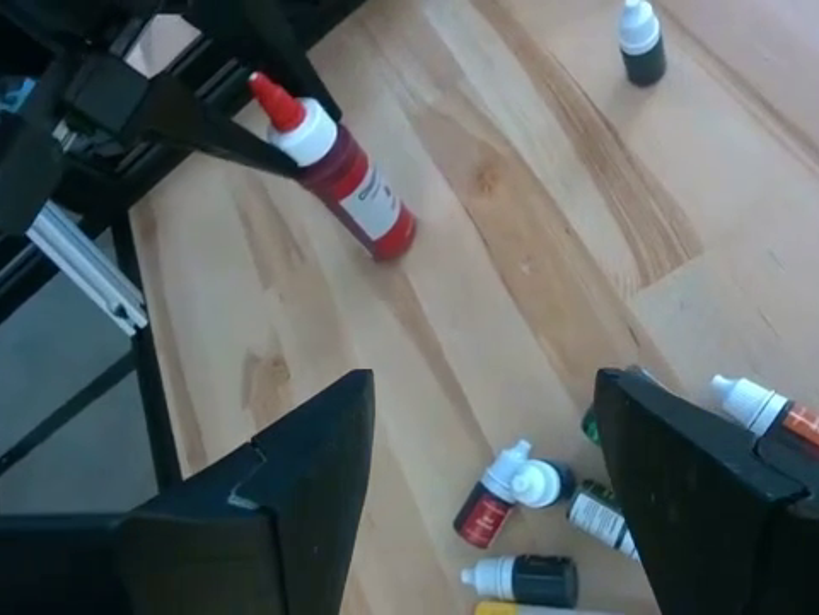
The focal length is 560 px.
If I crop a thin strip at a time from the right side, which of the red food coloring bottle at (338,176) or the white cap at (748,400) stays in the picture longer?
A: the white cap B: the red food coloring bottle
B
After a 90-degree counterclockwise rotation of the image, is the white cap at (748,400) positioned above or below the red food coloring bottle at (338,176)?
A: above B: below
A
